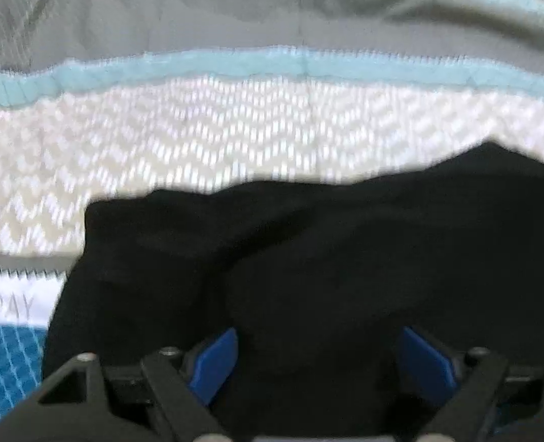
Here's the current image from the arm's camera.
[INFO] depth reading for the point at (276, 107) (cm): 38.4
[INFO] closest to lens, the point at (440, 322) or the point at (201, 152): point at (440, 322)
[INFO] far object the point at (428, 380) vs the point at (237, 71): point at (237, 71)
